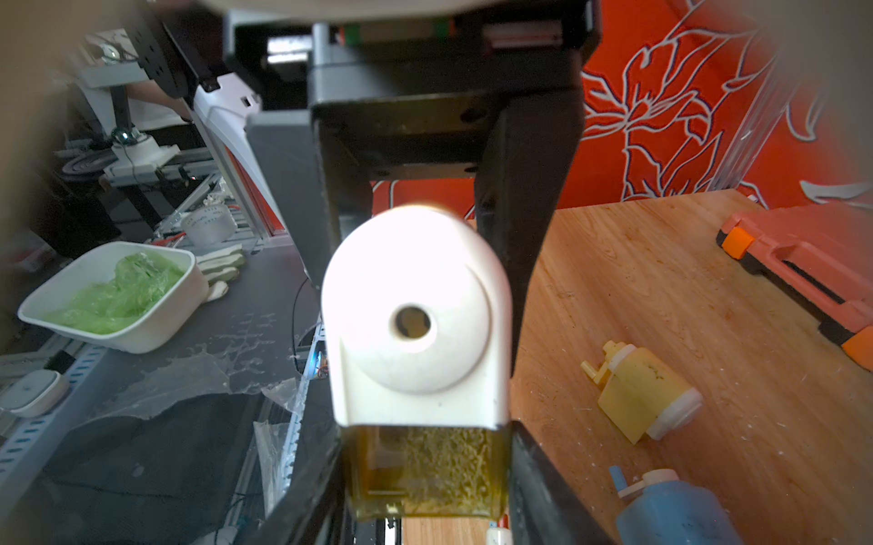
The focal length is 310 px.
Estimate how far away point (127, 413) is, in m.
0.40
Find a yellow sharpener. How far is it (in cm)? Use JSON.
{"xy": [650, 402], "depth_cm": 28.5}
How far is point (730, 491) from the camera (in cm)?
29.0
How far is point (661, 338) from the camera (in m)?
0.41
